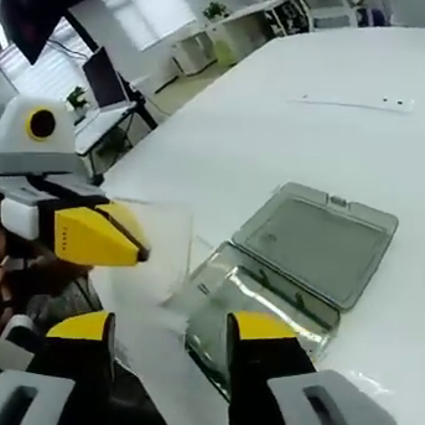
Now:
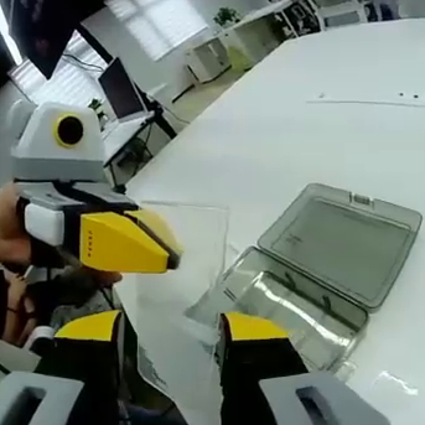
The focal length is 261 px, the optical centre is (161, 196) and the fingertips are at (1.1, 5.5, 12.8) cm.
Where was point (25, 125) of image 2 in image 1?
out of view
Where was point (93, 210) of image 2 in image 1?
[67, 205]
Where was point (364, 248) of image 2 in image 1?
[339, 249]
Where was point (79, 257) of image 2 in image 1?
[54, 250]
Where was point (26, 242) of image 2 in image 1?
[2, 234]
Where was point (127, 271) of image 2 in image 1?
[100, 264]
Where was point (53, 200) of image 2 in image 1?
[28, 194]
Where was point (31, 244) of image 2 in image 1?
[6, 237]
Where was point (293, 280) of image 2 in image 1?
[266, 277]
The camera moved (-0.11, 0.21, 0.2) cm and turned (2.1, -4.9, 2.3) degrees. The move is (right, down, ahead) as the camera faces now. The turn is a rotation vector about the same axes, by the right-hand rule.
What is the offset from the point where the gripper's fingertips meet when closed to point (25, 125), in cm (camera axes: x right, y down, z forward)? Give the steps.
Same point in image 1: out of view, so can't triangulate
Estimated depth ≈ 17.7 cm
Right of the camera ≈ -10.6 cm
Down from the camera ≈ -5.5 cm
From the fingertips = (right, down, depth) − fingertips = (-10.6, -5.5, 17.7) − (1.1, 5.5, 12.8) = (-11.7, -11.0, 4.9) cm
Between the fingers? no
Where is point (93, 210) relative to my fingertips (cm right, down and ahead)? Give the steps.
Same point in image 1: (67, 205)
Lens distortion: small
With the camera's turn undone = (67, 205) rotated by (-2.1, 4.9, -2.3) degrees = (92, 217)
Parallax in y = 217 − 210 = 7 px, too small to triangulate
Estimated depth ≈ 13.9 cm
Right of the camera = (x − centre x) × depth ÷ focal length = (93 − 161) × 13.9 ÷ 261 = -3.6 cm
Down from the camera = (y − centre y) × depth ÷ focal length = (210 − 196) × 13.9 ÷ 261 = 0.7 cm
From the fingertips = (right, down, depth) − fingertips = (-3.6, 0.7, 13.9) − (1.1, 5.5, 12.8) = (-4.7, -4.8, 1.1) cm
Between the fingers? no
